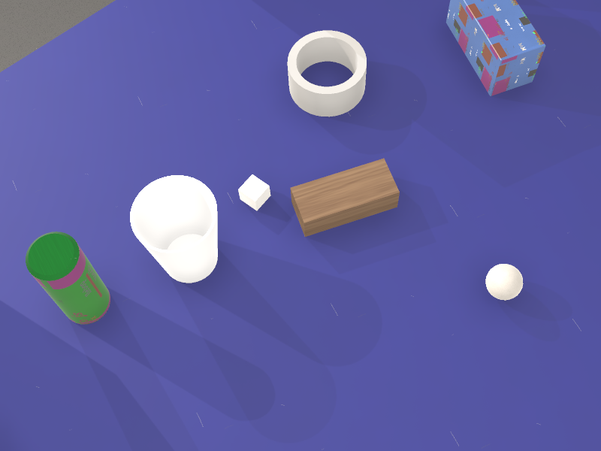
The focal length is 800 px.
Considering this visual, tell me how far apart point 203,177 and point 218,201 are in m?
0.04

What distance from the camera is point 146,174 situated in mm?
976

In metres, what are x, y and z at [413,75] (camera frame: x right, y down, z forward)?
(0.146, -0.193, 1.029)

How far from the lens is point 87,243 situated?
36.86 inches

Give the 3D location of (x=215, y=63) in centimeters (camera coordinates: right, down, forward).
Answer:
(-11.1, -21.2, 104.8)

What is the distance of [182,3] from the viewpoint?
3.594ft

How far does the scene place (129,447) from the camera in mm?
829

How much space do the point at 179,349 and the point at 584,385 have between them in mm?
434

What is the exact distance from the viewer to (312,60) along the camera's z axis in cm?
103.4

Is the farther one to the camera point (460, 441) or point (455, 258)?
point (455, 258)

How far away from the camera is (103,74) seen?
1045mm

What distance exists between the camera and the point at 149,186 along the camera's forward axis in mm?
839

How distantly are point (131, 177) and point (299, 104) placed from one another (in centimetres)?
22.8

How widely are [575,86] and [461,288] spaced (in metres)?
0.32

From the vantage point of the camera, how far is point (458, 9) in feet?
3.32

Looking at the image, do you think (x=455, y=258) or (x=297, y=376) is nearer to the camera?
(x=297, y=376)

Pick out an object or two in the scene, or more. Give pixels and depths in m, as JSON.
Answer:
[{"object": "ball", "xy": [504, 282], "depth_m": 0.857}, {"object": "cup", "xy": [178, 226], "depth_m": 0.916}, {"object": "block", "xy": [345, 197], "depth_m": 0.911}, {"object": "box", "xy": [496, 41], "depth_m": 0.957}]

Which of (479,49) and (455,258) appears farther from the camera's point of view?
(479,49)
